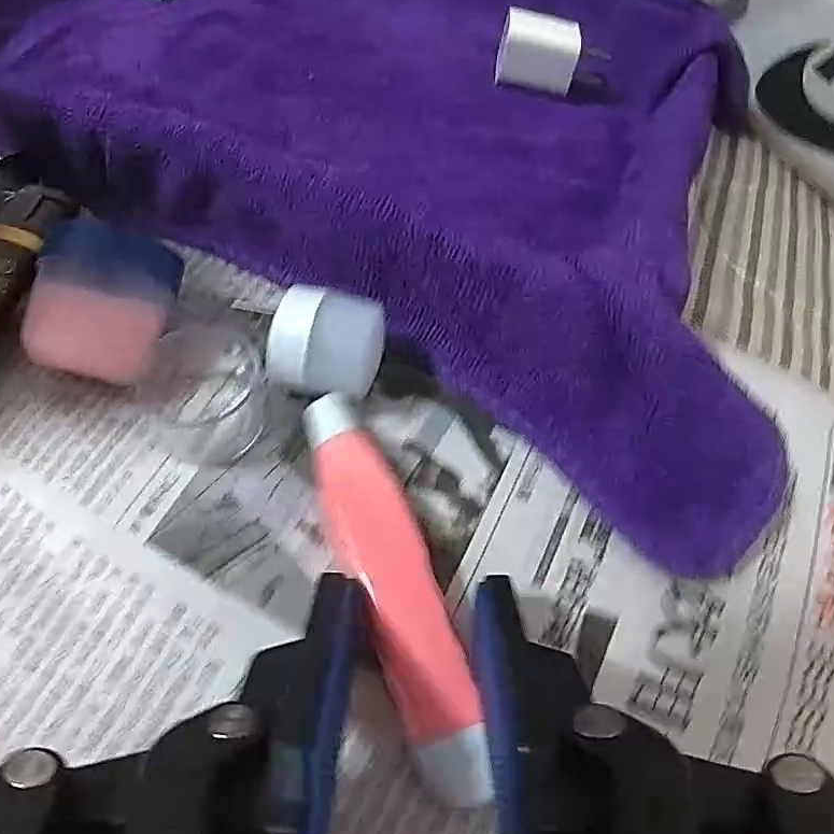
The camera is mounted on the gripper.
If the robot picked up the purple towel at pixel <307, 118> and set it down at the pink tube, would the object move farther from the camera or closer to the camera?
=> Closer
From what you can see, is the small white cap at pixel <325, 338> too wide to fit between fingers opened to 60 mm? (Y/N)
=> N
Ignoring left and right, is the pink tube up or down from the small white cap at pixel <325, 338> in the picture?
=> Down
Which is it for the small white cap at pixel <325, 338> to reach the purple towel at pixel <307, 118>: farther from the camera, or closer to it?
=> Farther
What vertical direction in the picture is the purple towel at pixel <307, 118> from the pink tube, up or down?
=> Up
